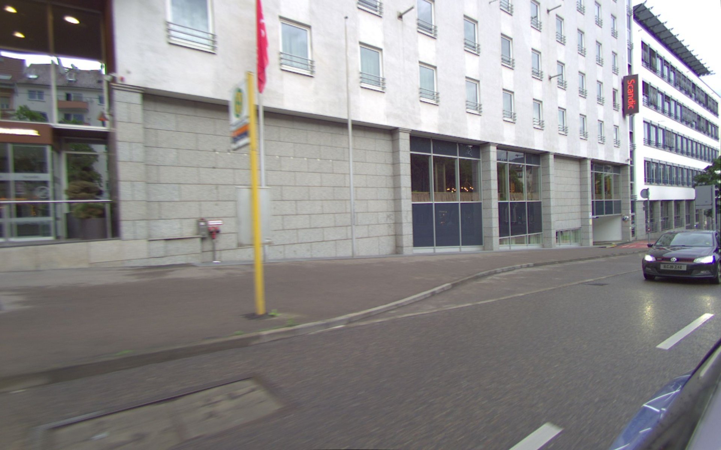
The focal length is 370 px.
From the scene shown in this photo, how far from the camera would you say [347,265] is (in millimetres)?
10352

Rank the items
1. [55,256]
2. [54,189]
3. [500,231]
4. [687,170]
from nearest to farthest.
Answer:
[55,256] → [54,189] → [500,231] → [687,170]

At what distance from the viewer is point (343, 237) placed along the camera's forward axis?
1365 centimetres

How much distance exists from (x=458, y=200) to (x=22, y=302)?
16.0 m

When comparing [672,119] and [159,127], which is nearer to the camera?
[159,127]

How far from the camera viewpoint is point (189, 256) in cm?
1001

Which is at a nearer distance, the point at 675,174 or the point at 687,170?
the point at 675,174

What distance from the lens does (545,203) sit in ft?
75.5

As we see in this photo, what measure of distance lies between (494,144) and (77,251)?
1742 cm

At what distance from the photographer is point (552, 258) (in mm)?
14833

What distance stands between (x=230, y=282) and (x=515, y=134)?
1774cm

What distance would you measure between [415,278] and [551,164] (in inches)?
697

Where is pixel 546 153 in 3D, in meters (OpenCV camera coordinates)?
(11.70, -3.99, 22.84)

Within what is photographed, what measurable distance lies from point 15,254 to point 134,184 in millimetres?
2673

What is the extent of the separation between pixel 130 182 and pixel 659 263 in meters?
14.3

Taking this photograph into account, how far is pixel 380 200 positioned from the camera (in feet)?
48.7

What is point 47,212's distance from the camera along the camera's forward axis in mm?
11867

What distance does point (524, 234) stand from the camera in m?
22.4

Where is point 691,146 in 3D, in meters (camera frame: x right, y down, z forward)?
(39.69, -8.51, 44.12)

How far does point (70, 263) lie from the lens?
847 centimetres

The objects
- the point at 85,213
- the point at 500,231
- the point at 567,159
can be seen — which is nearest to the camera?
the point at 85,213

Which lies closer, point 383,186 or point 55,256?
point 55,256

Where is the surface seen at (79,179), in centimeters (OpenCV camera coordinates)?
(-817, -117, 1101)
